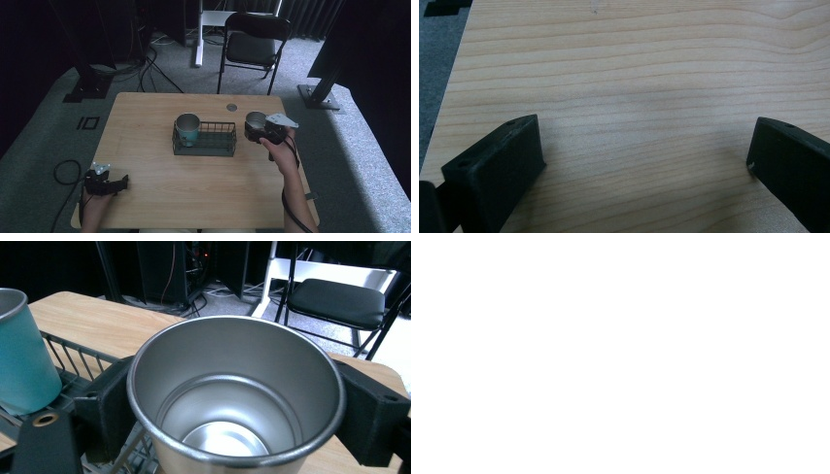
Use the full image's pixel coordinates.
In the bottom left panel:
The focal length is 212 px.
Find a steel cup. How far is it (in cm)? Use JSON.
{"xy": [238, 401], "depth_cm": 13.0}
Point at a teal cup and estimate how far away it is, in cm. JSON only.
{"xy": [22, 362], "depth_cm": 19.4}
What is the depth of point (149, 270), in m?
1.521
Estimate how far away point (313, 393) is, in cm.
8.9
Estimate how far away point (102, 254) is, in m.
1.341
